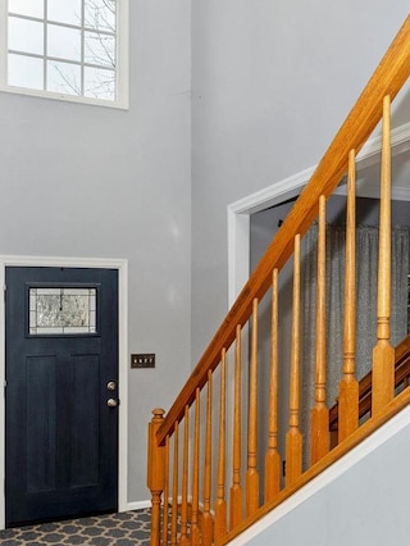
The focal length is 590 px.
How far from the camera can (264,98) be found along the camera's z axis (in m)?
3.77

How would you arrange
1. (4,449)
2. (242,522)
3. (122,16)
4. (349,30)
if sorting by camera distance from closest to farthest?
1. (242,522)
2. (349,30)
3. (4,449)
4. (122,16)

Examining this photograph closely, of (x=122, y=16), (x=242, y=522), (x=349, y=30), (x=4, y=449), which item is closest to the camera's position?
(x=242, y=522)

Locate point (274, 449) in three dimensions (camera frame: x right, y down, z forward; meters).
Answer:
(0.21, 0.53, 1.71)

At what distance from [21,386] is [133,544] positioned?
1373mm

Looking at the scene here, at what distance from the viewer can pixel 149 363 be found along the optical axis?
4.52m

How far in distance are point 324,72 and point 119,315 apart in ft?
7.30

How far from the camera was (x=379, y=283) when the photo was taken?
1376 mm

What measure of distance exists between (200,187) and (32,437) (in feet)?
7.43

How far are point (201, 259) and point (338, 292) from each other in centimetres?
112

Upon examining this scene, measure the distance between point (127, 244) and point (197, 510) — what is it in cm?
278

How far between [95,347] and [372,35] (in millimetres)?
2686

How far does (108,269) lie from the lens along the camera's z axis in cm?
449

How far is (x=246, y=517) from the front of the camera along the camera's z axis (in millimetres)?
1763

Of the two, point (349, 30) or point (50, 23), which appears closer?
point (349, 30)

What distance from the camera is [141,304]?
456 cm

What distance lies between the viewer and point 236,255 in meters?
4.16

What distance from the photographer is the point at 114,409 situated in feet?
14.4

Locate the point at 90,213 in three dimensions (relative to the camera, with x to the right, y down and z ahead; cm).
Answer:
(-87, -43, 447)

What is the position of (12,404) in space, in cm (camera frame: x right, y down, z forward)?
(-139, 94, 404)

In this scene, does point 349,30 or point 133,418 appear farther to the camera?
point 133,418

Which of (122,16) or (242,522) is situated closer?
(242,522)

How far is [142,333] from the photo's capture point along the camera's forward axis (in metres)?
4.54
